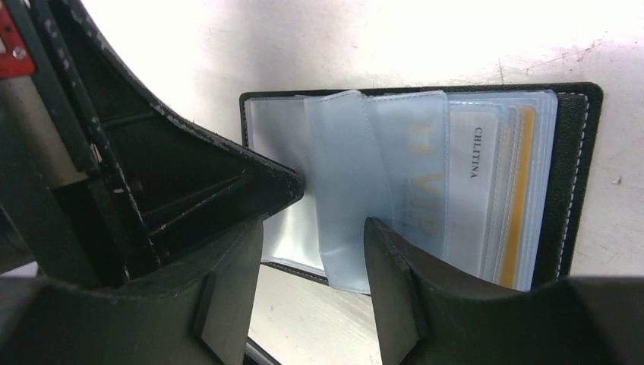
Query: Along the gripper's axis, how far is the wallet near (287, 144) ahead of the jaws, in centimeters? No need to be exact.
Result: The wallet near (287, 144): 5 centimeters.
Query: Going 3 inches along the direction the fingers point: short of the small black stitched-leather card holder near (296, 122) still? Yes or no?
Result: No
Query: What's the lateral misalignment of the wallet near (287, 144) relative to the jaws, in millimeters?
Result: Something like 14 millimeters to the left.
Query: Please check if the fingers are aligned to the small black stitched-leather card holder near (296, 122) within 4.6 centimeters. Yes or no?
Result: Yes
